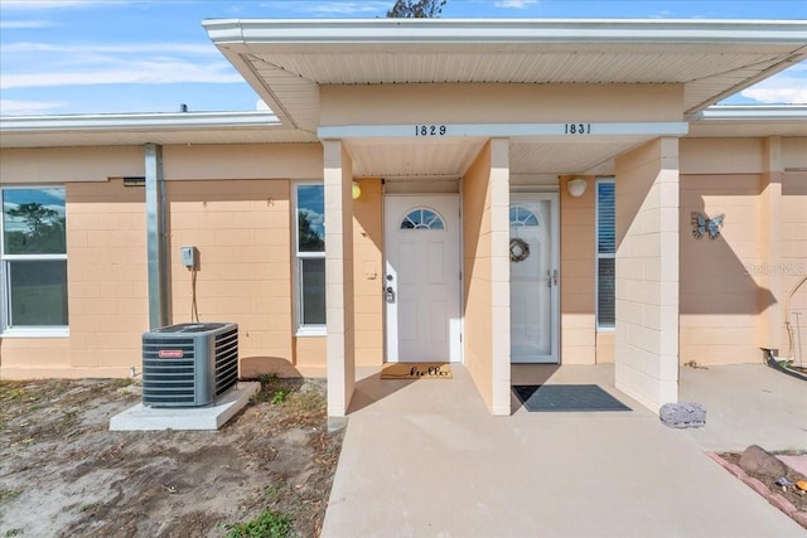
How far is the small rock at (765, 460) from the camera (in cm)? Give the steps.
Edges: (743, 451), (784, 476)
Real span ≈ 30.9 cm
Span in pixels = sqrt((784 - 743)^2 + (476 - 451)^2) = 48 px
Focal length ≈ 370 px
Distance from the camera = focal length * real span / span in pixels = 370 * 30.9 / 48 = 238.2 cm
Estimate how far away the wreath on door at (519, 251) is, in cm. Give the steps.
Edges: (518, 237), (518, 262)
Real span ≈ 30.9 cm
Span in pixels = 262 - 237 = 25 px
Distance from the camera = focal length * real span / span in pixels = 370 * 30.9 / 25 = 457.3 cm
